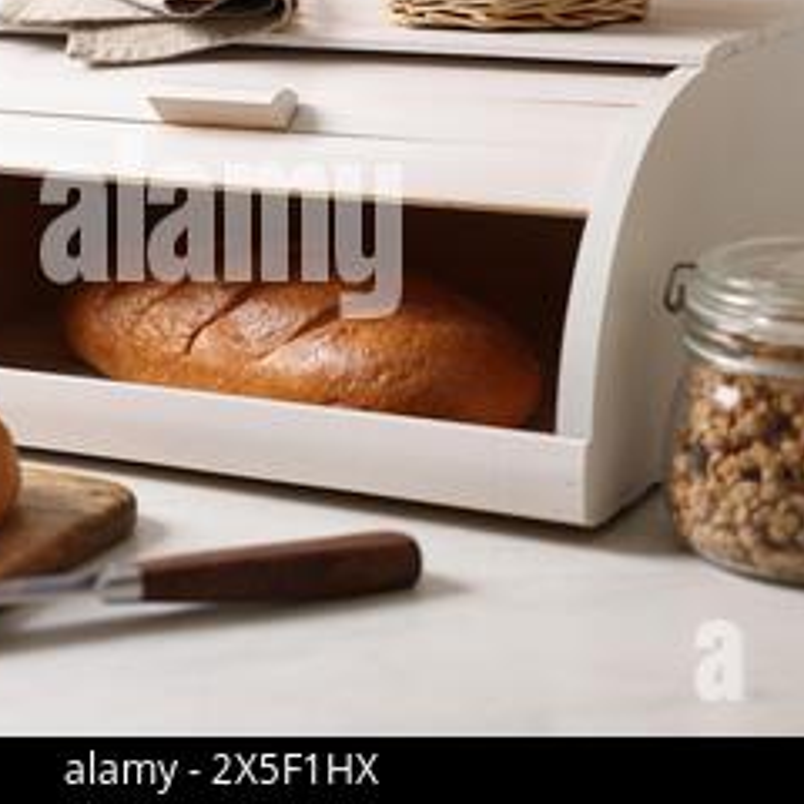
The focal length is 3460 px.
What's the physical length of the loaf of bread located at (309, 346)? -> roughly 20 cm
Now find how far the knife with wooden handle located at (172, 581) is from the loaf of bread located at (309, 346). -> roughly 19 cm
